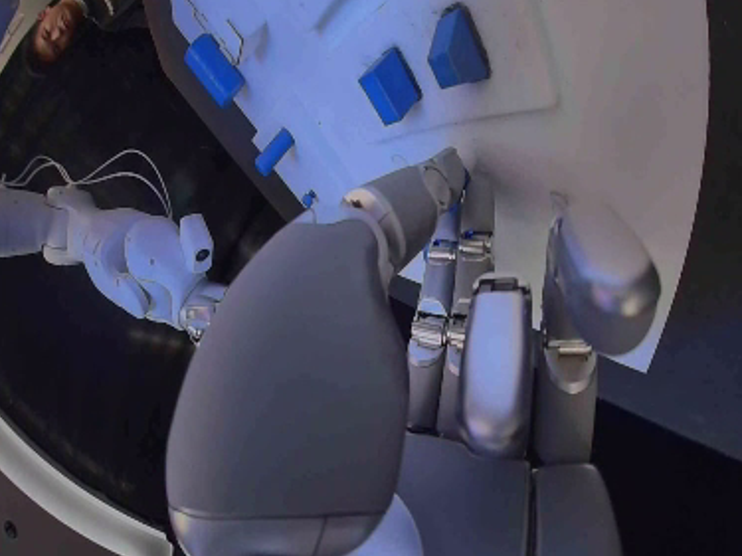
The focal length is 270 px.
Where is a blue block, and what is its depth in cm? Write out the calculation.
Location: (390, 86)
Opposite edges: (376, 62), (405, 111)
Apparent size = √((405 − 376)² + (111 − 62)²) = 57 px
Actual size ≈ 2.1 cm
Depth = focal length × actual size ÷ apparent size = 270 × 2.1 ÷ 57 = 9.9 cm
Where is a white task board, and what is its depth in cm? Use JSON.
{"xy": [604, 97], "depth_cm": 6.4}
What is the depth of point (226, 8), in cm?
12.9
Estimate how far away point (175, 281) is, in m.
0.281
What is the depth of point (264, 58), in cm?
17.9
